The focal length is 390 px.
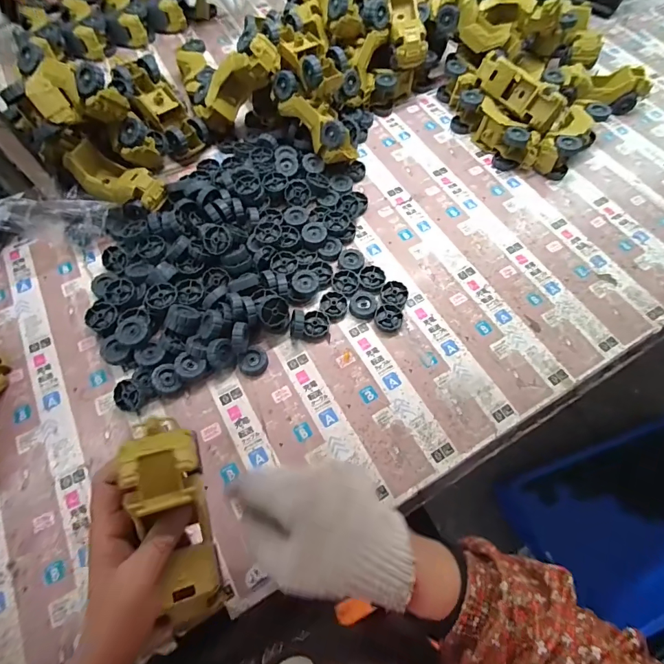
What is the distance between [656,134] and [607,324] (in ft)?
1.44

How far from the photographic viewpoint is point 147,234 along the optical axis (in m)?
0.56

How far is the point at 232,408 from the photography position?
48.5cm

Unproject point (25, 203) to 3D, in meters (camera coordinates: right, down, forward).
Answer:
(-0.418, -0.176, 0.527)

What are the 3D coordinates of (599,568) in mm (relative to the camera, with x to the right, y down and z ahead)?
(680, 603, 984)

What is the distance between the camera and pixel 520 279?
0.57m

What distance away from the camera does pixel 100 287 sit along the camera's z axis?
0.54 meters

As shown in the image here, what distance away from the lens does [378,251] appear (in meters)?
0.59

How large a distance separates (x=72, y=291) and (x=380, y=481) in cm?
49.9

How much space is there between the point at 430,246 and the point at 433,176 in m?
0.16

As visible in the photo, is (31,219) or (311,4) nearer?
(31,219)

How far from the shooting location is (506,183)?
0.66 meters

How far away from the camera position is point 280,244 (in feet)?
1.85

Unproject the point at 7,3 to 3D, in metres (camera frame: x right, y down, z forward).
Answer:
(-0.745, -0.756, 0.888)

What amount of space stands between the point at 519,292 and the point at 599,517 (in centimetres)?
92.8

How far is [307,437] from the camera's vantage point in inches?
18.50

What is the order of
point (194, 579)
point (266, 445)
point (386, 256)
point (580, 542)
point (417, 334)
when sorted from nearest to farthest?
1. point (194, 579)
2. point (266, 445)
3. point (417, 334)
4. point (386, 256)
5. point (580, 542)

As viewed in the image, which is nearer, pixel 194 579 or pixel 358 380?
pixel 194 579

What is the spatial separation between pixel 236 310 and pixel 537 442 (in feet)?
3.42

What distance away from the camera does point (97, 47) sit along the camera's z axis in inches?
30.34

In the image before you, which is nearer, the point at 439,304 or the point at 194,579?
the point at 194,579

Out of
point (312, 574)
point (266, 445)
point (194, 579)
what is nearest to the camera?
point (312, 574)

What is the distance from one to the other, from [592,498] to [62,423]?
129.1 cm
